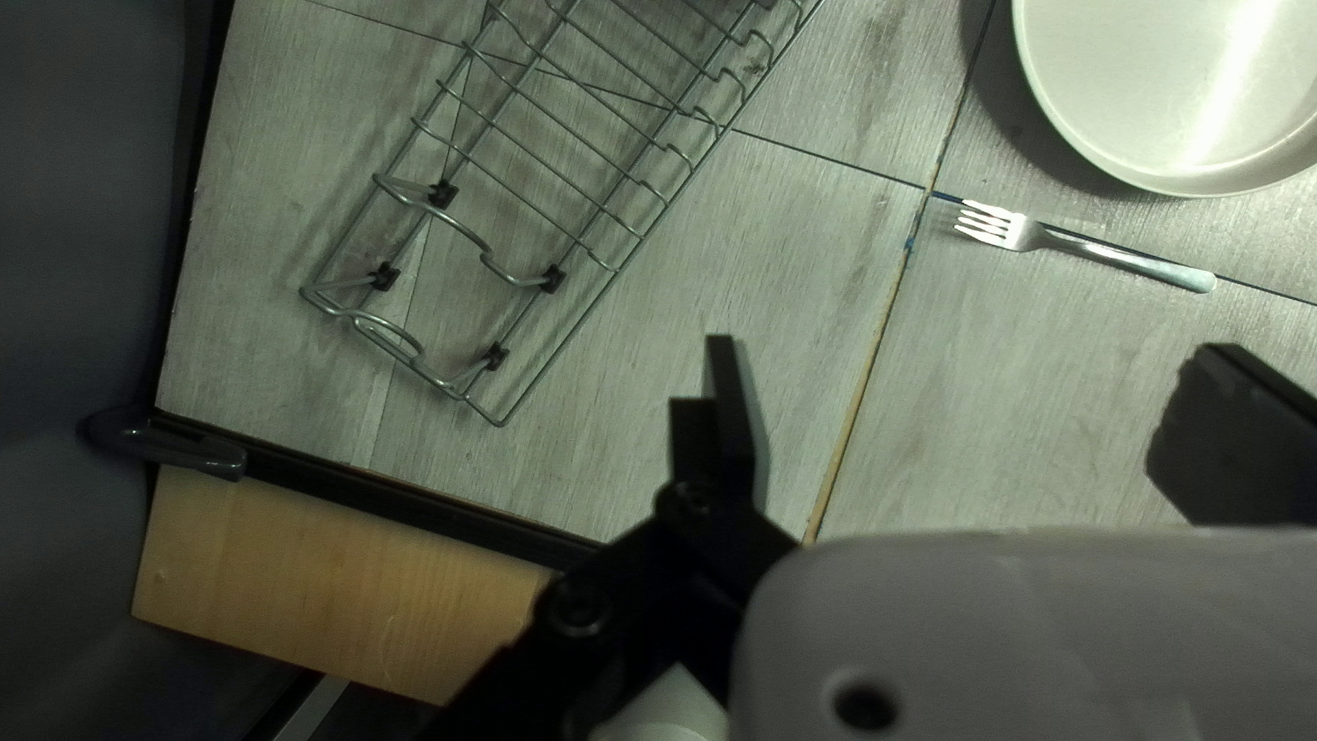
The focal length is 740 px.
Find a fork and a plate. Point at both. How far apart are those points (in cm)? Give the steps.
Fork: pixel (994, 225), depth ≈ 48.5 cm
Plate: pixel (1173, 81), depth ≈ 46.8 cm
Difference in the image plane ≈ 13.8 cm
Depth difference = 48.5 - 46.8 = 1.7 cm
Distance = √(difference in the image plane² + depth difference²) = √(13.8² + 1.7²) = 13.9 cm
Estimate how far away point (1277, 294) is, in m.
0.49
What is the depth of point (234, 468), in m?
0.49
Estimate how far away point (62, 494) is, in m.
0.47
